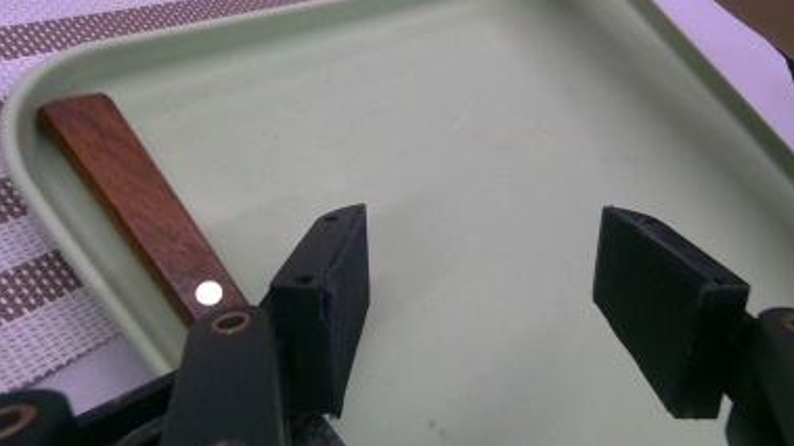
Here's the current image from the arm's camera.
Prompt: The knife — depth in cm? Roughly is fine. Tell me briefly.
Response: The z-distance from the camera to the knife is 11 cm.

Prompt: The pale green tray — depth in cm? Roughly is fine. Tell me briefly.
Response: The z-distance from the camera to the pale green tray is 22 cm.

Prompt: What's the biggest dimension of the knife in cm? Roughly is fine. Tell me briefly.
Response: In real life, the knife is about 6 cm long.

